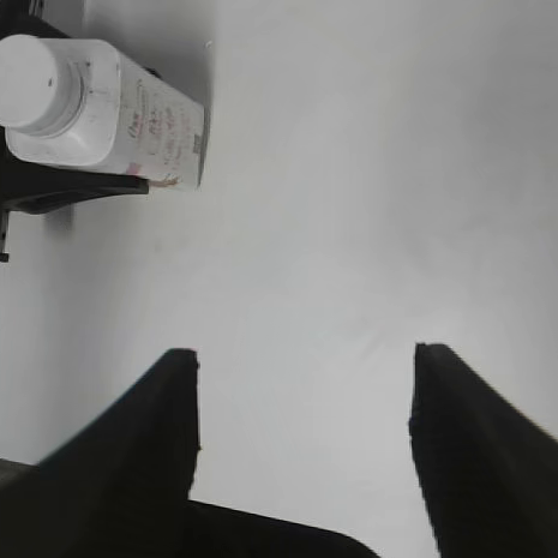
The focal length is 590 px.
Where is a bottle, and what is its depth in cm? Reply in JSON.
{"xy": [75, 105], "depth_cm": 25.2}
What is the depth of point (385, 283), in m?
0.328
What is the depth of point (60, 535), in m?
0.062
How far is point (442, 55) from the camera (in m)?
0.315
